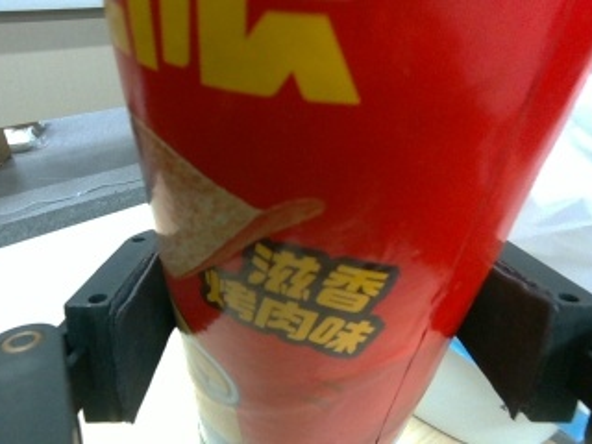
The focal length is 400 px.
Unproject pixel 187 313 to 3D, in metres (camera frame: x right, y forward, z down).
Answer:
(-0.019, 0.069, 0.016)

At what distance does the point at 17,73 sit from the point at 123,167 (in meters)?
0.567

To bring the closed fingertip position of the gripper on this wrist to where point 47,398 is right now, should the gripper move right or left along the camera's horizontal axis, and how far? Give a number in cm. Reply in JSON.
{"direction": "left", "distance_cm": 3.7}

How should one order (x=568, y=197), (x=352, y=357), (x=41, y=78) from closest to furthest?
(x=352, y=357) < (x=568, y=197) < (x=41, y=78)

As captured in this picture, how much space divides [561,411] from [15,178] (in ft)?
6.251

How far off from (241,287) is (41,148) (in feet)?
6.839

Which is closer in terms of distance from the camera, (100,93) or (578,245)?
(578,245)

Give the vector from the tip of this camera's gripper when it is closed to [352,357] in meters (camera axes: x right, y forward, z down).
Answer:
(0.005, -0.049, 0.014)

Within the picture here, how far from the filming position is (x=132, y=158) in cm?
178.2

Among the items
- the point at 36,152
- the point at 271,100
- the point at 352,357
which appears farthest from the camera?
the point at 36,152

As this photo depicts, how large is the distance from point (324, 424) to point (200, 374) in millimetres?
25

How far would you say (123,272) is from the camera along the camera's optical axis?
0.249ft

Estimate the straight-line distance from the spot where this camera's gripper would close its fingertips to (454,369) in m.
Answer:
0.180

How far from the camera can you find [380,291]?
0.185 ft

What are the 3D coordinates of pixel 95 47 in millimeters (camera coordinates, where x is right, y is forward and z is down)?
(-675, 1312, -588)

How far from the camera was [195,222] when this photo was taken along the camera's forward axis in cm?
5.4

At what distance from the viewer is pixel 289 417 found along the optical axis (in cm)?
7.3

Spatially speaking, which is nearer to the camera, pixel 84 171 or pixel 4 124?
pixel 4 124

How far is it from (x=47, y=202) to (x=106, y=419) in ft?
5.452

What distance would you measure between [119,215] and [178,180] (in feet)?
1.424

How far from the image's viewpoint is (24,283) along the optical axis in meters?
0.351

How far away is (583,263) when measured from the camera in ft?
0.517

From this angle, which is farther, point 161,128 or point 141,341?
point 141,341

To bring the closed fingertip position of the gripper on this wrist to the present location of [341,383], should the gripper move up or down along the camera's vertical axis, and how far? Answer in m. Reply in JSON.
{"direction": "down", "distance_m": 0.020}

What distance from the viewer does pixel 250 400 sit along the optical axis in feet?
0.240

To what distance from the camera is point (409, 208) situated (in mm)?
48

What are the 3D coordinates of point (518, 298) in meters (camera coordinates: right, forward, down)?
(0.042, 0.077, 0.015)
